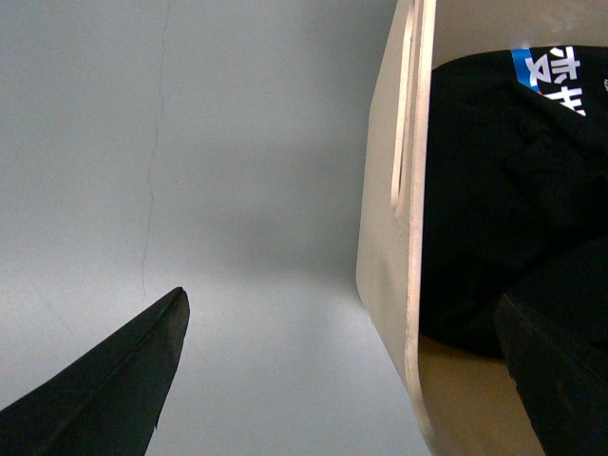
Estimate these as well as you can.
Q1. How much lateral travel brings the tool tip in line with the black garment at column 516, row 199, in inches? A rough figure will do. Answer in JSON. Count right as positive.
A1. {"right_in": 6}

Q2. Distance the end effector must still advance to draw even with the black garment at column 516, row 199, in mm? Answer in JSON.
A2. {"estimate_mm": 175}

